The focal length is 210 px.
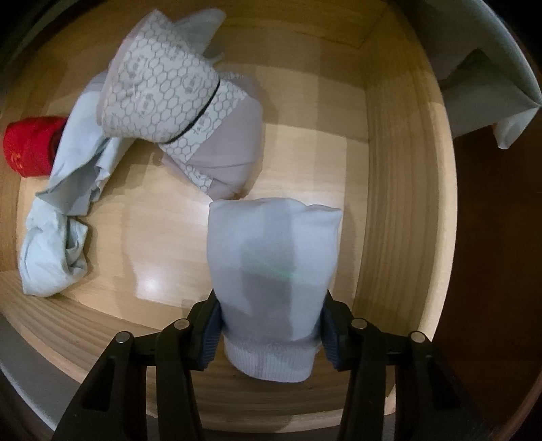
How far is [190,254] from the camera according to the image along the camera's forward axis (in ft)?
0.44

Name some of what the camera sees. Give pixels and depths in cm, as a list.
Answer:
- folded white underwear [274, 271]: 8.8 cm

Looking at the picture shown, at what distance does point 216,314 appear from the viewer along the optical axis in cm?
9.0

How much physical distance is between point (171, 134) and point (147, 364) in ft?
0.34

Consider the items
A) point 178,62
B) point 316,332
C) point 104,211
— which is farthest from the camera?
point 104,211

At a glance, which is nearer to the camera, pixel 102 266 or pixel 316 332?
pixel 316 332

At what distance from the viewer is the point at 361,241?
14.6 cm

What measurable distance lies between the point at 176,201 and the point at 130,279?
72mm

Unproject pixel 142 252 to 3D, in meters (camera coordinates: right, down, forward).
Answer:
(-0.093, 0.017, 0.132)

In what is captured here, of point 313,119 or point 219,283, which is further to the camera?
point 313,119

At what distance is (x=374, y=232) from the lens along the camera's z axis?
135 millimetres

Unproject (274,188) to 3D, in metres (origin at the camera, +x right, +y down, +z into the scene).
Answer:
(0.004, -0.027, 0.138)

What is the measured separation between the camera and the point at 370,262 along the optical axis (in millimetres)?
137

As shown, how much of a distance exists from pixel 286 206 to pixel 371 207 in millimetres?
88

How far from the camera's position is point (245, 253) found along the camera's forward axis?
8.9cm

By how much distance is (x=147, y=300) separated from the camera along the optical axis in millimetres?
133

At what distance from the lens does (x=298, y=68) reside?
0.443ft

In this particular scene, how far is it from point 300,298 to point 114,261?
0.14m
